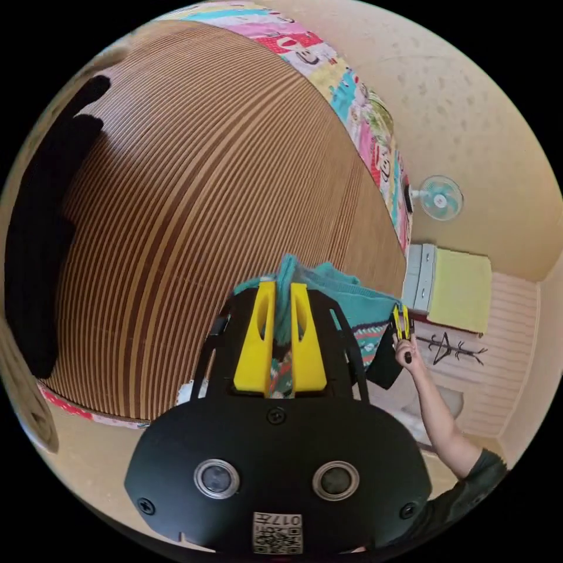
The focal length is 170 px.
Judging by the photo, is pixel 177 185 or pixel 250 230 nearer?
pixel 177 185

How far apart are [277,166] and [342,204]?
0.211m

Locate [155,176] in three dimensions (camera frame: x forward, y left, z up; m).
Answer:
(0.124, 0.143, 0.122)

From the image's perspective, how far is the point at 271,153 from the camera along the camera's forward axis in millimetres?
211

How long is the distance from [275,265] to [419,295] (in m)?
2.121

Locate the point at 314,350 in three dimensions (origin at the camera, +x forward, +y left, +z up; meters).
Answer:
(0.075, -0.015, -0.031)

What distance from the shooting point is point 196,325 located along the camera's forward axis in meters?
0.183

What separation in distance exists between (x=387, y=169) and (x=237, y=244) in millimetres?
896

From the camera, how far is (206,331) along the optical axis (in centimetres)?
19.3

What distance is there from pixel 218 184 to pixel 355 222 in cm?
38.2

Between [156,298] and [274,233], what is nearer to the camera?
[156,298]

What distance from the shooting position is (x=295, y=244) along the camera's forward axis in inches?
10.95

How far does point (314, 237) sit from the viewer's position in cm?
30.9

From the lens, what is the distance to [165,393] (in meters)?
0.156

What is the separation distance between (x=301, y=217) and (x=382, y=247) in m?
0.490

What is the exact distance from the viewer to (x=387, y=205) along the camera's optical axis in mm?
617

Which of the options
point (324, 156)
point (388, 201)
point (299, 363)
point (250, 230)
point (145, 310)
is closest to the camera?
point (299, 363)

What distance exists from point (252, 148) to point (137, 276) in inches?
8.97

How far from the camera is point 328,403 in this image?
1.94 inches

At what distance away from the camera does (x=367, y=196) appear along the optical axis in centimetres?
46.4

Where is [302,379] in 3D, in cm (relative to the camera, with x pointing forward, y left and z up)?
(6.4, -0.8, -4.0)

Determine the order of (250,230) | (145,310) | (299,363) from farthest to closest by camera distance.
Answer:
(250,230)
(145,310)
(299,363)

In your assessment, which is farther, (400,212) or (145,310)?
(400,212)
